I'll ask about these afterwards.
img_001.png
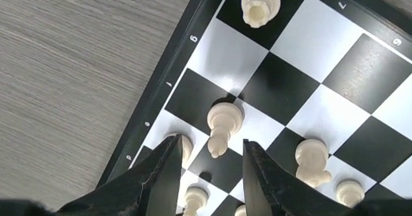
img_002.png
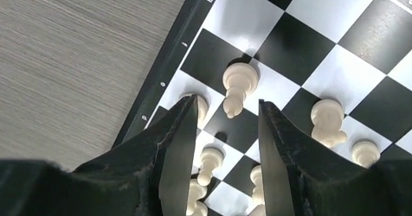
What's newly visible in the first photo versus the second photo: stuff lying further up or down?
up
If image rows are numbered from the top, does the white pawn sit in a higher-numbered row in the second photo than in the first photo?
no
